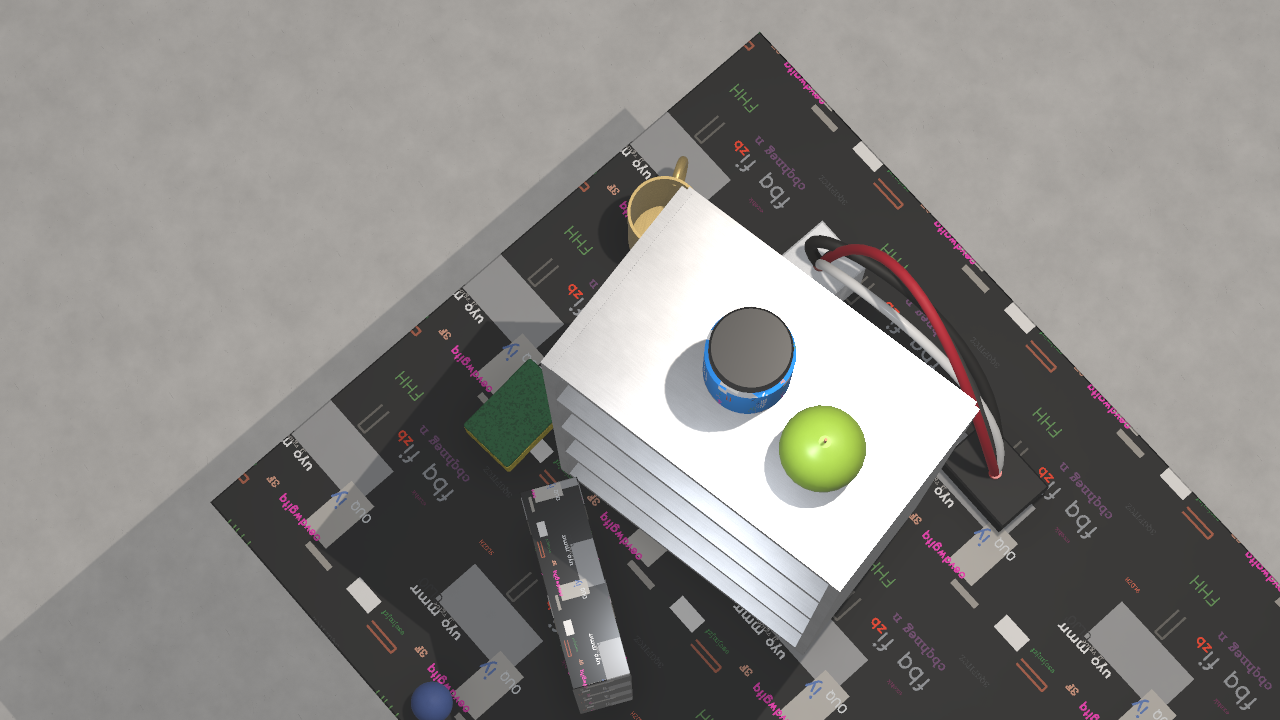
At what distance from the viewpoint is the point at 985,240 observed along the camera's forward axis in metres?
3.75

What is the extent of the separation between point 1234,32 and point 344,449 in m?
1.60

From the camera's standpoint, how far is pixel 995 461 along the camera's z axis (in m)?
2.75

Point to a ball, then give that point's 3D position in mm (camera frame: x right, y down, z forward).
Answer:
(431,701), at (-211, 346, 2740)

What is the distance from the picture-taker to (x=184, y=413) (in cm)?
370.4

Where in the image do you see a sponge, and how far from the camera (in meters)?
(513, 417), 2.806 meters

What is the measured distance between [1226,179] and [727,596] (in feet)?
4.28

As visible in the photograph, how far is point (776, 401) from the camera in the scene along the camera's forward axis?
7.426ft

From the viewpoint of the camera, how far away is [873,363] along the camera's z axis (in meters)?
2.29

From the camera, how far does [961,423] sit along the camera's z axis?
2.28 m

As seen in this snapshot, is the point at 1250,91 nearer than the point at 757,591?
No

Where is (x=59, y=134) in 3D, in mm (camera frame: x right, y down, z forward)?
(-813, -316, 3785)

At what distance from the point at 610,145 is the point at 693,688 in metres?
1.19

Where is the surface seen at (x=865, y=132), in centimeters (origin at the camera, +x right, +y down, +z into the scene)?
(31.5, -31.8, 378.2)

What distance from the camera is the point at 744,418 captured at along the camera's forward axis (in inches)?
89.73

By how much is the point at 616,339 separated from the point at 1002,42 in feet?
5.45

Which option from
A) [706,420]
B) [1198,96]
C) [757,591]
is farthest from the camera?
[1198,96]

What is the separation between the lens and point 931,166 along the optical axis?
3772 millimetres

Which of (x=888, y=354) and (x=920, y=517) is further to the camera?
(x=920, y=517)
